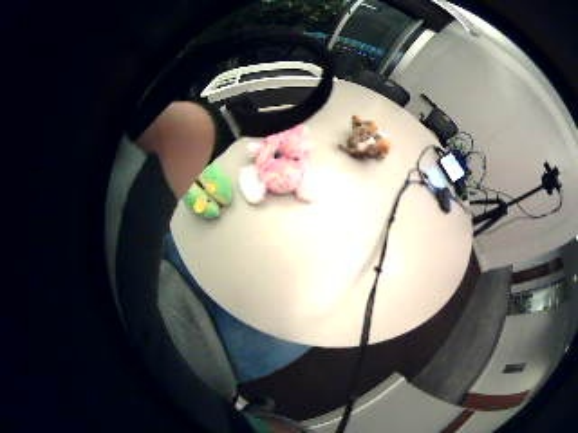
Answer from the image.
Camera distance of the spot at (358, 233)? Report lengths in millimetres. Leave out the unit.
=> 285
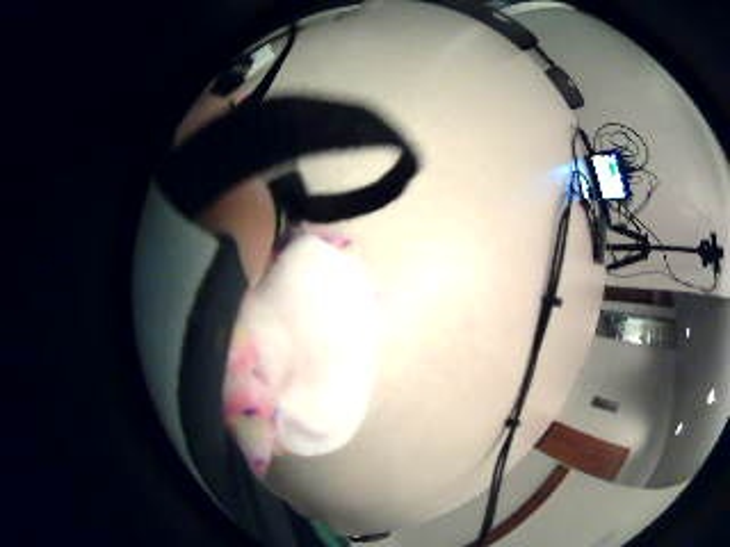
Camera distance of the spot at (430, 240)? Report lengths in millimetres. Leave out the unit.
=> 95
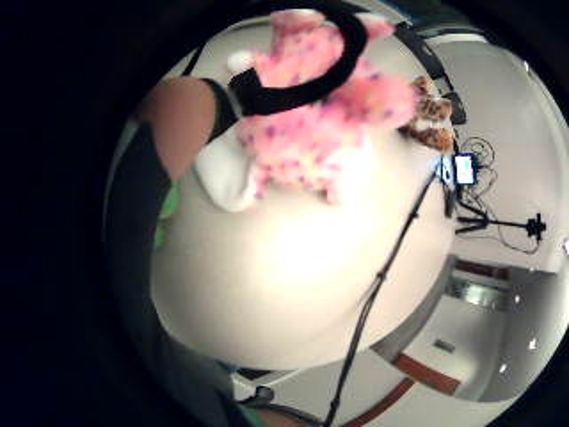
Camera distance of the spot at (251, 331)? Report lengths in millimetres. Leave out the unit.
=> 116
